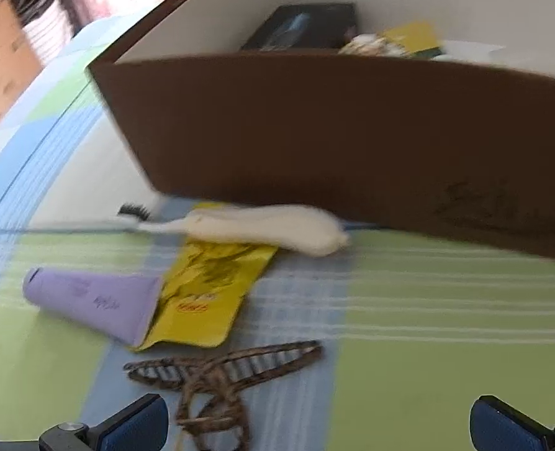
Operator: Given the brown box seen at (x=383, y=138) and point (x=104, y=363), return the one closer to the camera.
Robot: the brown box seen at (x=383, y=138)
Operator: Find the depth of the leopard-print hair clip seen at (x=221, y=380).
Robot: 22.7 centimeters
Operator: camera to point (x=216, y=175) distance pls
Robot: 29.9 centimeters
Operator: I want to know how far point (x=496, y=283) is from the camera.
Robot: 23.3 centimeters
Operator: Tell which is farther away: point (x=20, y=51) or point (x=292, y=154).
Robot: point (x=20, y=51)
